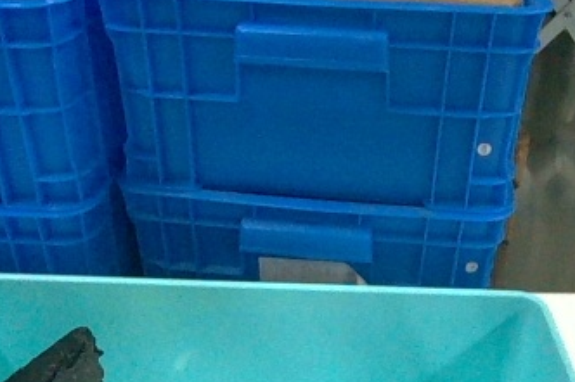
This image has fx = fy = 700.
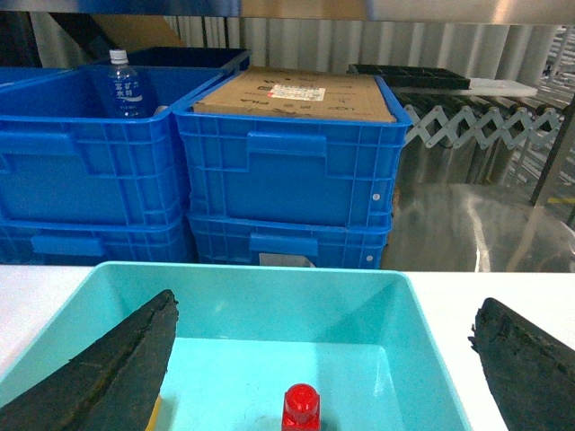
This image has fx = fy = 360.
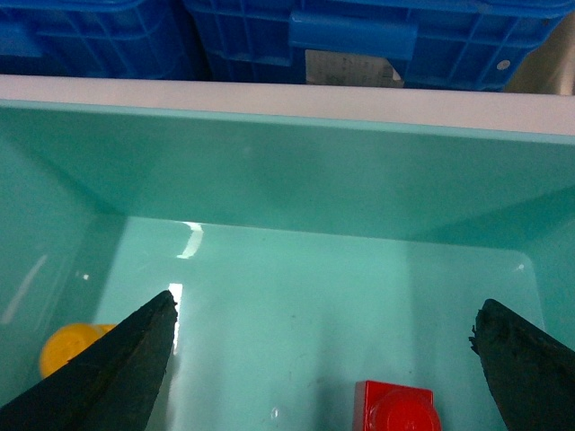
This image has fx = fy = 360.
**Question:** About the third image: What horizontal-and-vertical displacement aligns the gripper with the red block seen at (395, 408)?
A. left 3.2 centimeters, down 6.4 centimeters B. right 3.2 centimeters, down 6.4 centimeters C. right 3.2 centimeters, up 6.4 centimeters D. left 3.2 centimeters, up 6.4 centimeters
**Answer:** B

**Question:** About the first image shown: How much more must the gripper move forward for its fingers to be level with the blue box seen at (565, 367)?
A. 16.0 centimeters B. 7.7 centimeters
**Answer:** A

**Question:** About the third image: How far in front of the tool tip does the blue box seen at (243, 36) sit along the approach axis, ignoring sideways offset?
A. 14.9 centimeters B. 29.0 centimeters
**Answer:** B

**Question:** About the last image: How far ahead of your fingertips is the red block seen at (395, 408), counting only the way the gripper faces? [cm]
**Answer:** 1.0 centimeters

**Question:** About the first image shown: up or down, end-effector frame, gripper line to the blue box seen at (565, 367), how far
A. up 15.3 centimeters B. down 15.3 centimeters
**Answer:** B

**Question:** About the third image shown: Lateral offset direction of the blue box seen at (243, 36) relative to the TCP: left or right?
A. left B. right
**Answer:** A

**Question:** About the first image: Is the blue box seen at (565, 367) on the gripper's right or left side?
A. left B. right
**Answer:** B

